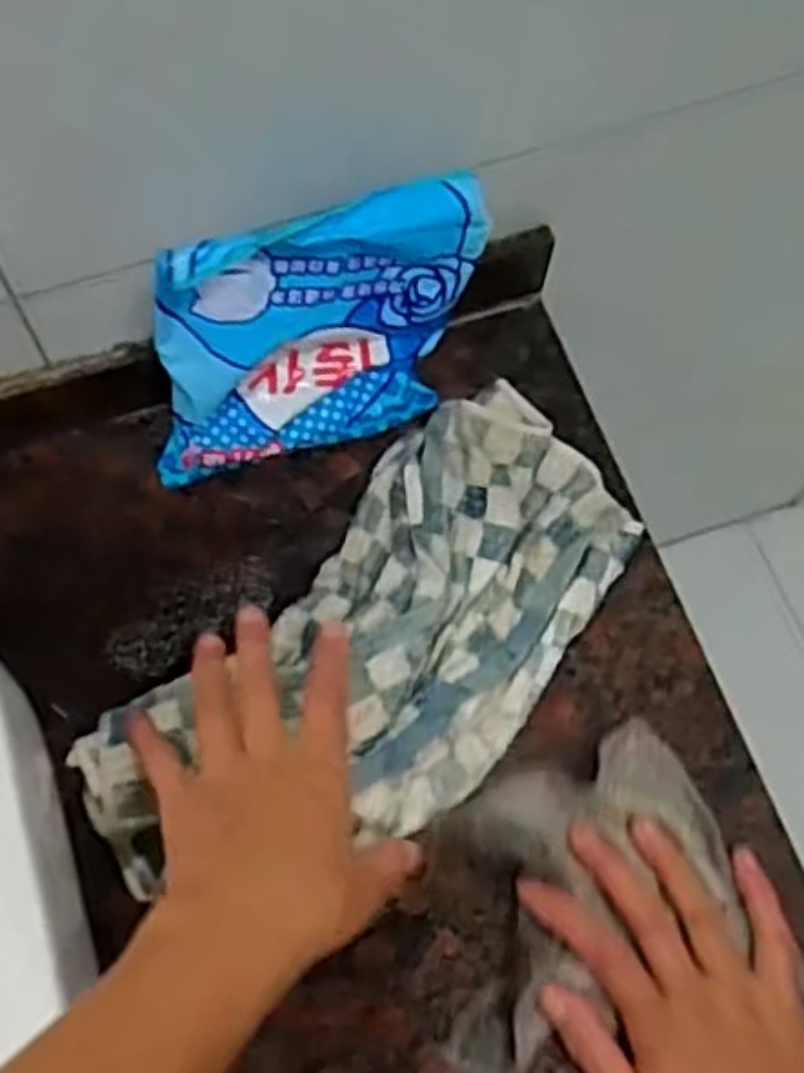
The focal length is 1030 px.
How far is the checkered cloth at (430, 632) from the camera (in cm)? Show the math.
Edges: (134, 898), (595, 463)
True size ≈ 32.7 cm
Size in the image = √((595 − 134)² + (898 − 463)²) = 634 px
Distance from the camera = focal length × true size / size in the image = 1030 × 32.7 / 634 = 53.1 cm
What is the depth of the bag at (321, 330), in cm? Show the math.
Edges: (152, 335), (485, 245)
True size ≈ 17.6 cm
Size in the image = √((485 − 152)² + (335 − 245)²) = 345 px
Distance from the camera = focal length × true size / size in the image = 1030 × 17.6 / 345 = 52.5 cm
